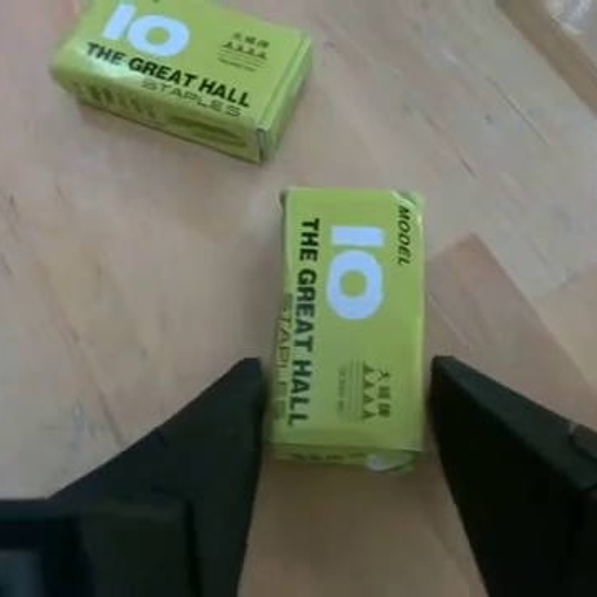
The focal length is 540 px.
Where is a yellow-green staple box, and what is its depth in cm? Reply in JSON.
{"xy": [183, 65], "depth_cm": 11.8}
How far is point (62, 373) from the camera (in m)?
0.112
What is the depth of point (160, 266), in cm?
11.9
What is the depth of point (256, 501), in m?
0.105
